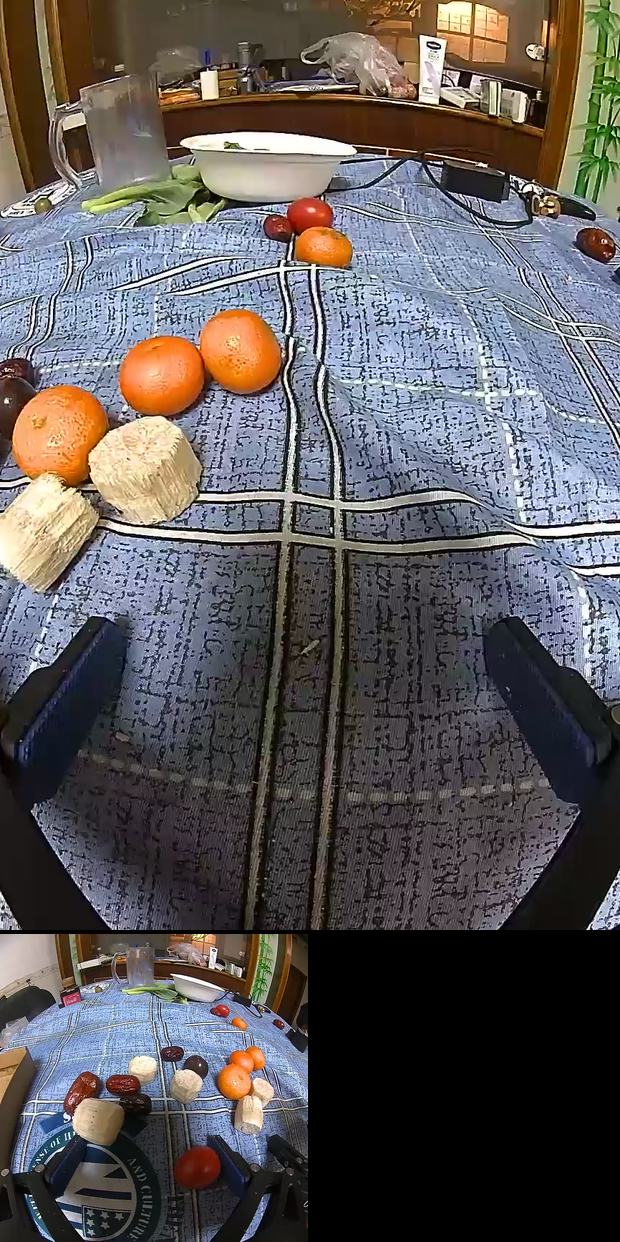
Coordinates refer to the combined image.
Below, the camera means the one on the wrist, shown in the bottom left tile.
**How far does the camera sit from the red tomato @ (x=196, y=1166) (inches)? Leave out the unit.**
3

**Need the closer of the spot at pixel (x=148, y=1001) and the spot at pixel (x=124, y=1044) to the camera.**
spot at pixel (x=124, y=1044)

**Answer this for the image: the spot at pixel (x=93, y=1151) closer to the camera than the spot at pixel (x=122, y=1035)?**
yes

**Quick one: depth of the spot at pixel (x=122, y=1194) (inches)? Leave out the unit.**
3

**Please compare the spot at pixel (x=255, y=1006) and the spot at pixel (x=158, y=1178) and say which is nearer to the camera.**
spot at pixel (x=158, y=1178)

**Find the real distance, not the image one, between the spot at pixel (x=148, y=1001) and the red tomato @ (x=196, y=1166). Use inches. Leave out the unit.**
13

